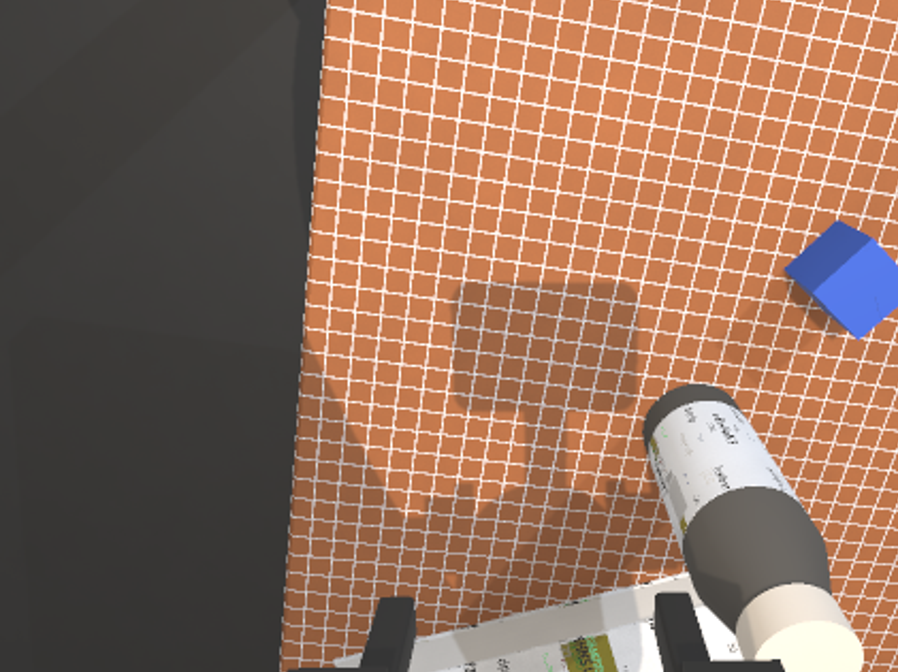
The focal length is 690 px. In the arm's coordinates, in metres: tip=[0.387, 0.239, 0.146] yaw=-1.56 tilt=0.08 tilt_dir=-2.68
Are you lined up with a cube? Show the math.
Cube: pixel (850, 278)
Spot straight below the gripper: (522, 346)
Offset right in the image ~ 0.116 m
Offset up in the image ~ 0.035 m
Image right, in the arm's axes = (cos(yaw), sin(yaw)) = (cos(-1.56), sin(-1.56)) = (0.011, -1.000)
Image up, in the arm's axes = (-sin(yaw), cos(yaw)) = (1.000, 0.011)
Move = offset right * image right + offset up * image up = 0.116 * (0.011, -1.000) + 0.035 * (1.000, 0.011) = (0.036, -0.116) m
Target = tip + move = (0.387, 0.239) + (0.036, -0.116) = (0.423, 0.123) m
Length of the move = sqrt(0.036**2 + (-0.116)**2) = 0.121 m
Lined up (within 0.02 m)? 0.121 >= 0.02, so no
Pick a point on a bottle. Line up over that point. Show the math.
Bottle: pixel (749, 540)
Spot straight below the gripper: (522, 346)
Offset right in the image ~ 0.065 m
Offset up in the image ~ -0.024 m
Image right, in the arm's axes = (cos(yaw), sin(yaw)) = (cos(-1.56), sin(-1.56)) = (0.011, -1.000)
Image up, in the arm's axes = (-sin(yaw), cos(yaw)) = (1.000, 0.011)
Move = offset right * image right + offset up * image up = 0.065 * (0.011, -1.000) + (-0.024) * (1.000, 0.011) = (-0.023, -0.065) m
Target = tip + move = (0.387, 0.239) + (-0.023, -0.065) = (0.364, 0.174) m
Length of the move = sqrt((-0.023)**2 + (-0.065)**2) = 0.069 m
Lined up before the move (within 0.02 m)? 0.069 >= 0.02, so no
